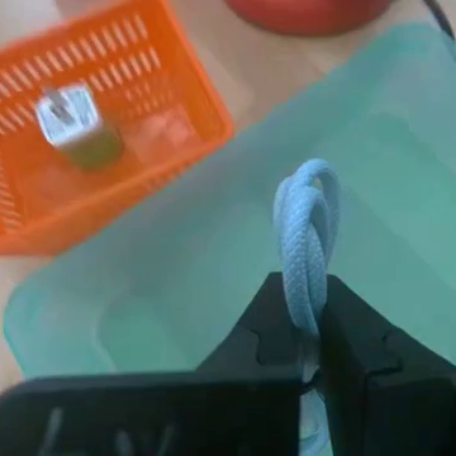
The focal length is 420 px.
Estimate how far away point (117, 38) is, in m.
0.26
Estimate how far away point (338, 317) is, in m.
0.08
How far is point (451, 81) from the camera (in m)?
0.28
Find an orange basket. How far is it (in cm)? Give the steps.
Location: (23, 204)
Edge pixels: (29, 38), (105, 224)
Size in pixels = √((105 - 29)² + (224 - 38)²) = 201 px
Actual size ≈ 11.8 cm
Depth = focal length × actual size / size in pixels = 420 × 11.8 / 201 = 24.7 cm
